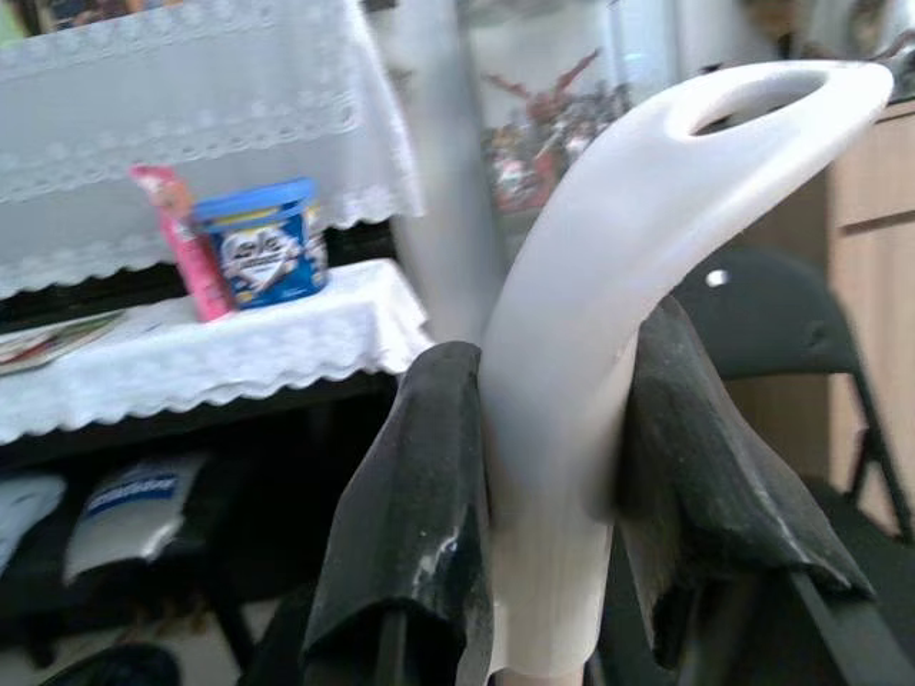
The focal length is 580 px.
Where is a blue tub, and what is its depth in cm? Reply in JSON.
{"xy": [263, 239], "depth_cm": 89.7}
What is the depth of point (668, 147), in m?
0.07
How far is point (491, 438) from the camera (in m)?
0.08
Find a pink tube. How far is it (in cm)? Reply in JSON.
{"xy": [177, 236], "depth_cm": 87.5}
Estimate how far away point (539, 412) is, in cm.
7.0
